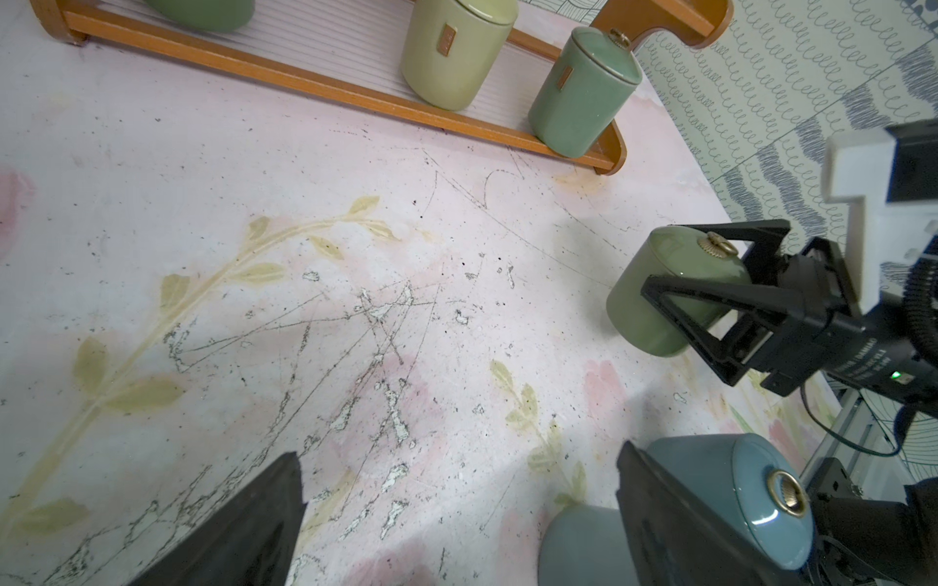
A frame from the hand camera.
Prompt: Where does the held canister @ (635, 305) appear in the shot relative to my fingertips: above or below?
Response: above

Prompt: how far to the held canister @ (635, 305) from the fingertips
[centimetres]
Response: 22cm

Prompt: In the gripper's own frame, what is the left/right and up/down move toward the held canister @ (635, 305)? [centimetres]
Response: 14cm to the right, 4cm down

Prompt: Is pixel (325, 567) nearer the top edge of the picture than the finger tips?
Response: no

